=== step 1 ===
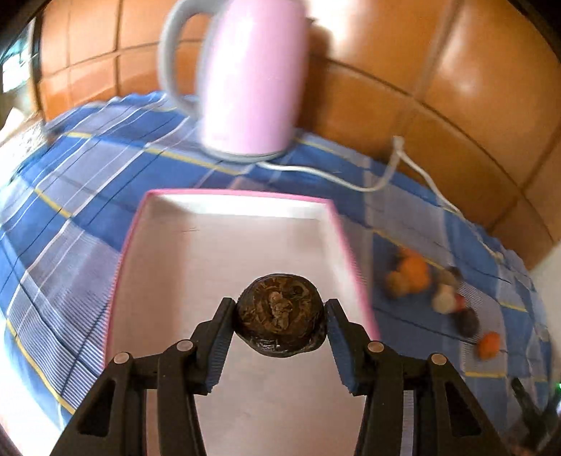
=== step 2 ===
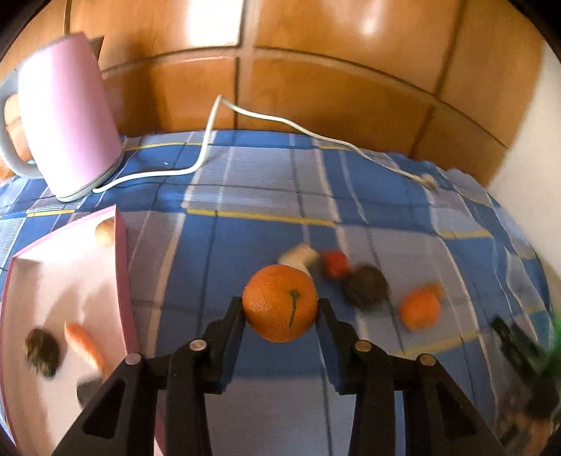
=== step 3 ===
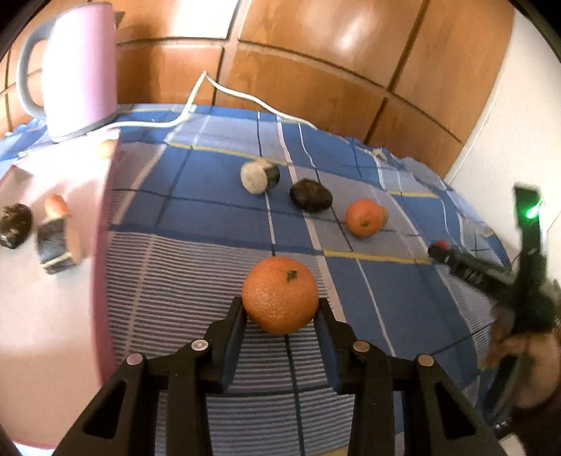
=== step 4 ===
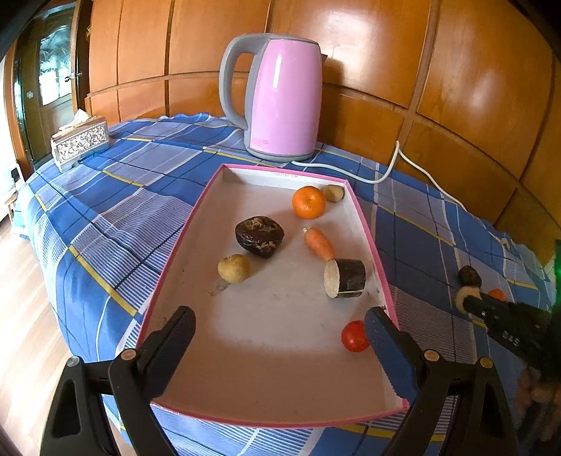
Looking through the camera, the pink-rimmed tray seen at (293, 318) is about 173 mm away.
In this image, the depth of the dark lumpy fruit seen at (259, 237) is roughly 208 mm.
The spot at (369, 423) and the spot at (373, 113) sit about 565 mm from each other.
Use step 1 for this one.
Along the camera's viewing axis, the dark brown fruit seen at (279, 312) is 90 mm out.
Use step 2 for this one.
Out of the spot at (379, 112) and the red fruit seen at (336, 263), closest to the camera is the red fruit seen at (336, 263).
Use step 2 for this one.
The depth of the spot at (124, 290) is 136 mm.
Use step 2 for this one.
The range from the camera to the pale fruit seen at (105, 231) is 170 mm.
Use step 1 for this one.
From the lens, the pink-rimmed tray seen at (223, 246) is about 198 mm away.
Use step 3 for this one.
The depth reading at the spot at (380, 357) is 63 mm.
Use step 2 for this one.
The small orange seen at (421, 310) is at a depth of 154 mm.
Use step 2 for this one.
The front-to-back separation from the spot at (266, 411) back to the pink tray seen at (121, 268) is 32 mm.
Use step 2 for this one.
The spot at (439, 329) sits 170 mm from the camera.
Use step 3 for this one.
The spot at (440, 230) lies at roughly 321 mm from the camera.
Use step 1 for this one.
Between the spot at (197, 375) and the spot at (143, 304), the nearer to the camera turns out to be the spot at (197, 375).
